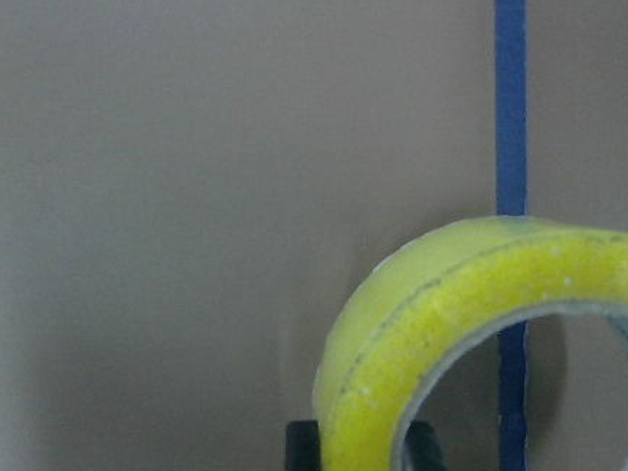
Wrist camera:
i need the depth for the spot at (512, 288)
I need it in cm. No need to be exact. 14cm
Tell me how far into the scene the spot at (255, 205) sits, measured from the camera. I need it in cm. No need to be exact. 22cm
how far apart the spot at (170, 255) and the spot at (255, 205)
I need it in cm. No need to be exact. 3cm
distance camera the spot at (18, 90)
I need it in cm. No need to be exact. 21cm
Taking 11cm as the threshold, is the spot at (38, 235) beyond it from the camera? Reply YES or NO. YES
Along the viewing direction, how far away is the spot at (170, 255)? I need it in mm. 217mm
